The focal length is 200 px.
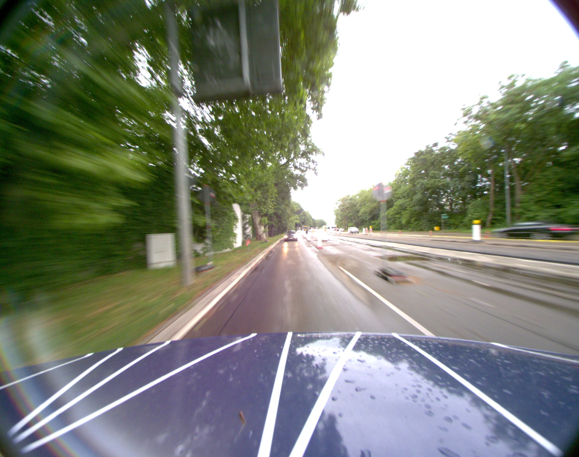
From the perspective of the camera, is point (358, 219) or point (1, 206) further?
point (358, 219)

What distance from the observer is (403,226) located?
48226 millimetres

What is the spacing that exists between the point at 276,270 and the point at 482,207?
3250cm

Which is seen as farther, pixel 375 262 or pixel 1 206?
pixel 375 262

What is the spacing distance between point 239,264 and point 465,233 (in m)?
31.1

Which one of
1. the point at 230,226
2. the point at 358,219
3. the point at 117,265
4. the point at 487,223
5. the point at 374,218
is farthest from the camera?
the point at 358,219

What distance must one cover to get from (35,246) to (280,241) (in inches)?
960

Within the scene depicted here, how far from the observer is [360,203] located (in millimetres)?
74375

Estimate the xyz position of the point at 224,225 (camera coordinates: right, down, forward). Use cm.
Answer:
(-473, -36, 1447)

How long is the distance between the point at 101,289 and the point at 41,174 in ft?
10.4

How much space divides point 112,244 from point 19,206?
152 inches

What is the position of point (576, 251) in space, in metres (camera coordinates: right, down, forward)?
(12.86, 0.92, 9.14)

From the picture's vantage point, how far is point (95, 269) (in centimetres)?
652

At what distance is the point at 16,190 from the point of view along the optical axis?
3.59 meters

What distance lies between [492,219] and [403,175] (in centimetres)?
2909

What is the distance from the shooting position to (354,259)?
10414mm

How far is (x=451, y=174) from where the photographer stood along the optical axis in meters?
32.5

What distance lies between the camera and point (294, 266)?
30.0ft

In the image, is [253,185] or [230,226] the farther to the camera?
[253,185]

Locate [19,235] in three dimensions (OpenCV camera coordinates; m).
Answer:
(-4.89, 0.08, 3.67)

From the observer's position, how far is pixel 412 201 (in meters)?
38.4

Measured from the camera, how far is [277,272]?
26.2 feet

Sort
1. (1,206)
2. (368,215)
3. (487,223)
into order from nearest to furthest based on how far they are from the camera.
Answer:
(1,206), (487,223), (368,215)
